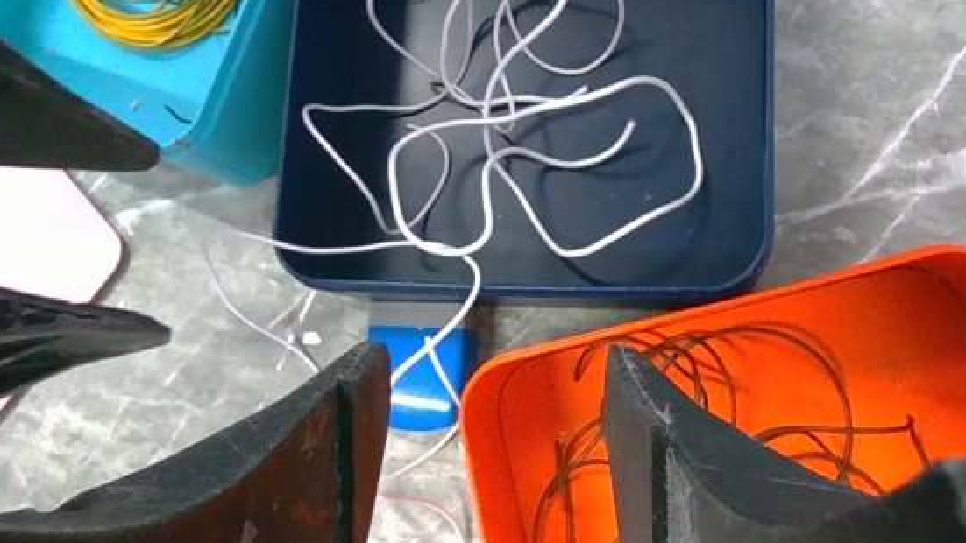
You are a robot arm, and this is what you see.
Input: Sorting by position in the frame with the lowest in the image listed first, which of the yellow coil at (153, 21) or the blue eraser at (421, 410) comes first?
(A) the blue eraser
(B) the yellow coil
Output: A
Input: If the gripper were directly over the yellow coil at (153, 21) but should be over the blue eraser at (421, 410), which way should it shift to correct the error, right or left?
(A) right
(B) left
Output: A
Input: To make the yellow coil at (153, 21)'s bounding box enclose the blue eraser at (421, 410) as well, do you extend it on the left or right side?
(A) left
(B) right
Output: B
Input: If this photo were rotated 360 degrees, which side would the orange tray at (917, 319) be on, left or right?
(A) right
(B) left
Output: A
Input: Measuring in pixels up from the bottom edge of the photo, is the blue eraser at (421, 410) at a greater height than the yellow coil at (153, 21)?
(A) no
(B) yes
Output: A
